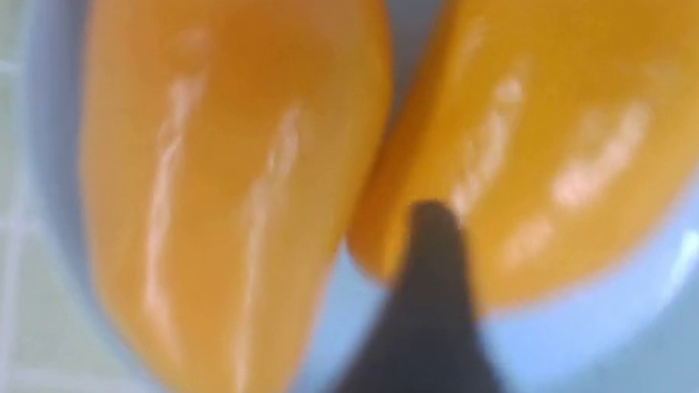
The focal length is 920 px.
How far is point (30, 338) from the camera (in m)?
0.23
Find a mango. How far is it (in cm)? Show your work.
Pixel: (239, 59)
Edge pixels: (83, 71), (369, 166)
Apparent size = √((369 − 83)² + (166 − 71)²) = 301 px
Real size ≈ 6.1 cm
Depth = focal length × real size ÷ apparent size = 920 × 6.1 ÷ 301 = 18.6 cm
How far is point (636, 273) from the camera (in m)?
0.23
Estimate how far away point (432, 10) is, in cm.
22.6
